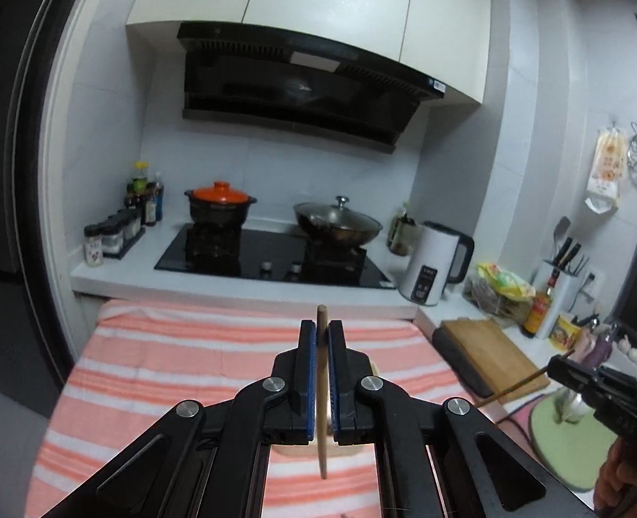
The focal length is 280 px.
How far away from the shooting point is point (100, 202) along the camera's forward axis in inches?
26.69

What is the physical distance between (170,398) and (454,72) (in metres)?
1.218

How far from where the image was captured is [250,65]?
2.487ft

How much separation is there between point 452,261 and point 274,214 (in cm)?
76.5

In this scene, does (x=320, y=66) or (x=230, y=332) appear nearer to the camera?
(x=230, y=332)

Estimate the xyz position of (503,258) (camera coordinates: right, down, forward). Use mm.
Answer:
(727, 0, 921)

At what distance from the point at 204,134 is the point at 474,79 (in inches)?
42.56

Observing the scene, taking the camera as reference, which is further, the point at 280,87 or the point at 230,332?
the point at 280,87

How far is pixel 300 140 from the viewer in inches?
43.31

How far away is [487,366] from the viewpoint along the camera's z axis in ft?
1.744

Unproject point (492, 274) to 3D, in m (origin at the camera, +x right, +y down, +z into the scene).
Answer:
(0.620, 0.056, 0.855)

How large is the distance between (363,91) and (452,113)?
0.418 m

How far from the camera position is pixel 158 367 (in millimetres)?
453

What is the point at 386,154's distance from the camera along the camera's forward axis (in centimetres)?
120.1

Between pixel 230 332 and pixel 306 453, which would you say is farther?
pixel 230 332

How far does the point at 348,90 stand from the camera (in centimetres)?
87.7

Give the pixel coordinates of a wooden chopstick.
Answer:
(321, 415)

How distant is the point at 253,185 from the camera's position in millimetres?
1134
